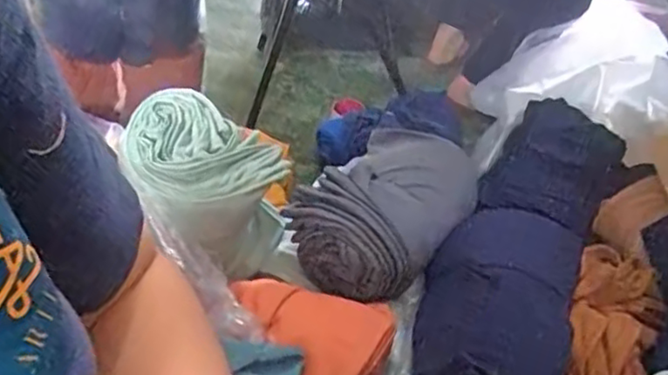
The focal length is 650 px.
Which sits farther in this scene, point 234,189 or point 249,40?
point 249,40

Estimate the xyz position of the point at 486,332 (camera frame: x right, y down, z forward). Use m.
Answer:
(0.218, 0.208, 0.940)

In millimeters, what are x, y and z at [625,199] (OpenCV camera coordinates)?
(627, 25, 1408)

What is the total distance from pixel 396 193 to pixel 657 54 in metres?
0.81

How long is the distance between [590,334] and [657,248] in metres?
0.36

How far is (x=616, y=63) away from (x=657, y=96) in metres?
0.11

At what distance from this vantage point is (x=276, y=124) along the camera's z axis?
173.2cm

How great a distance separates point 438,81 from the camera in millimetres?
1745

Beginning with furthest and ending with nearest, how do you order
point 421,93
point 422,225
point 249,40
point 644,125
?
point 249,40
point 421,93
point 644,125
point 422,225

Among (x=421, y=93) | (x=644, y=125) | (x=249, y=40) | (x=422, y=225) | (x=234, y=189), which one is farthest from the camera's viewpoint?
(x=249, y=40)

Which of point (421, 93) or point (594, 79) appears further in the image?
point (421, 93)

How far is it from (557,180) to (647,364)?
54.5 centimetres

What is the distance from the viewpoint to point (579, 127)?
145.8 centimetres

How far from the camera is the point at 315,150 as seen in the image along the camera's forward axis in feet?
5.22

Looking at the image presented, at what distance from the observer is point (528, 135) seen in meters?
1.47

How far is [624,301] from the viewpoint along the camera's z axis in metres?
1.07

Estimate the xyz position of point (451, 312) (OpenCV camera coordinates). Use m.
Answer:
(0.173, 0.184, 0.964)

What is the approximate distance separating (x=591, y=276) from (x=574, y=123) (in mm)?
497

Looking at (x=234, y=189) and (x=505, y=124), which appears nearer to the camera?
(x=234, y=189)

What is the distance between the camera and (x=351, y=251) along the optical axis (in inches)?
38.55

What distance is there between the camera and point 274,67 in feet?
5.76

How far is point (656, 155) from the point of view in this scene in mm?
1394

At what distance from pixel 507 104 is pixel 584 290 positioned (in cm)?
59.6
